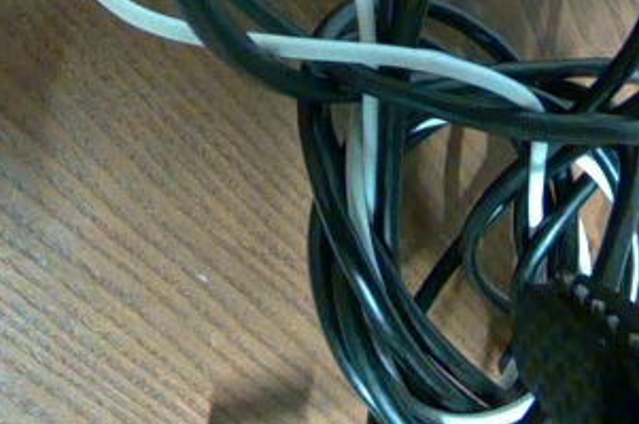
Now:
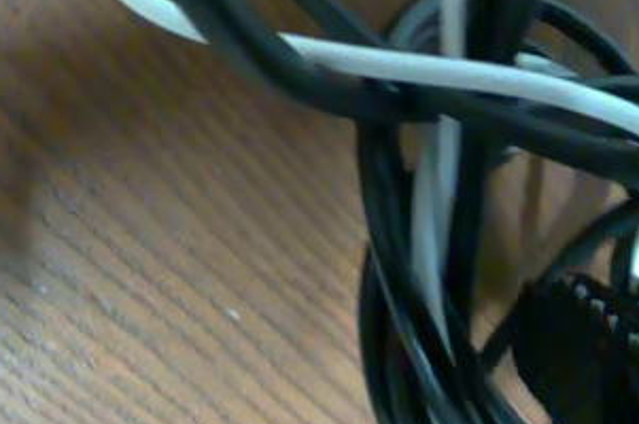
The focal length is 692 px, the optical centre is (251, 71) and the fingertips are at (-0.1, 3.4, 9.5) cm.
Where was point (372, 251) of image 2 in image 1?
[317, 206]
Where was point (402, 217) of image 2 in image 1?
[338, 180]
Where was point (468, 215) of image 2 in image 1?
[390, 173]
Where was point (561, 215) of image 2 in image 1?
[473, 183]
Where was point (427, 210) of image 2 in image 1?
[358, 173]
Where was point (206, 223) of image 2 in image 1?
[175, 201]
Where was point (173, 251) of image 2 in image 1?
[148, 225]
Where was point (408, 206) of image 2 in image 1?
[343, 171]
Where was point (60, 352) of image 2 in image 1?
[59, 314]
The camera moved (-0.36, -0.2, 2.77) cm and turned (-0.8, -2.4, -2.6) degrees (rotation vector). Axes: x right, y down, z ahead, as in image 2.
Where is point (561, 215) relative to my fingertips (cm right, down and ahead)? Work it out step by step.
Match in image 1: (473, 183)
Lens distortion: small
Corrected for the turn = (473, 183) rotated by (0.8, 2.4, 2.6) degrees = (500, 185)
Disparity in x = 500 - 561 = -61 px
Pixels from centre = 500 - 251 = 249 px
Depth = (focal length * move right - pixels from centre * move ahead) / disparity = (692 * (-0.36) - 249 * 2.77) / (-61) = (-249.12 - 689.73) / (-61) = -938.85 / (-61) = 15.4 cm
Right of the camera = (x - centre x) * depth / focal length = (561 - 251) * 15.4 / 692 = 6.9 cm
Down from the camera = (y - centre y) * depth / focal length = (215 - 71) * 15.4 / 692 = 3.2 cm
Offset = (right, down, depth) - fingertips = (6.9, 3.2, 15.4) - (-0.1, 3.4, 9.5) = (7.0, -0.2, 5.9) cm
If I closed now, would that point be between the fingertips? no
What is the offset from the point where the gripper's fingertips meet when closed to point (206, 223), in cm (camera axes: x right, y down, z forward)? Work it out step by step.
Match in image 1: (175, 201)
Lens distortion: small
Corrected for the turn = (175, 201) rotated by (0.8, 2.4, 2.6) degrees = (199, 188)
Disparity in y = 188 - 223 = -35 px
Pixels from centre = 188 - 71 = 117 px
Depth = (focal length * move down - pixels from centre * move ahead) / disparity = (692 * (-0.2) - 117 * 2.77) / (-35) = (-138.4 - 324.09) / (-35) = -462.49 / (-35) = 13.2 cm
Right of the camera = (x - centre x) * depth / focal length = (206 - 251) * 13.2 / 692 = -0.9 cm
Down from the camera = (y - centre y) * depth / focal length = (223 - 71) * 13.2 / 692 = 2.9 cm
Offset = (right, down, depth) - fingertips = (-0.9, 2.9, 13.2) - (-0.1, 3.4, 9.5) = (-0.8, -0.5, 3.7) cm
If I closed now, would that point be between the fingertips? no
